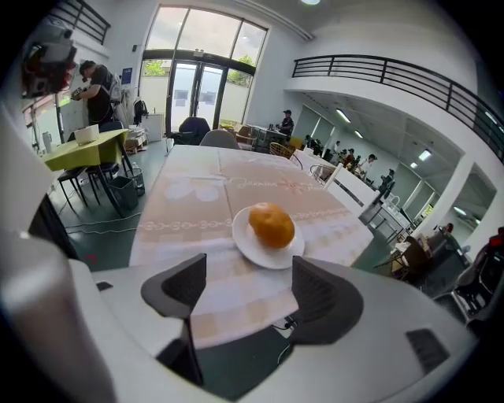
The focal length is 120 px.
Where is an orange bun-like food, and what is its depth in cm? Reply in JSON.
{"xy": [272, 224], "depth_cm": 18.6}
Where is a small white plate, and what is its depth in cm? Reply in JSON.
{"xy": [246, 244], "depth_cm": 20.0}
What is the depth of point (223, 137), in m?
0.963
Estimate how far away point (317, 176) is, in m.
1.608
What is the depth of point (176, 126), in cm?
307.9
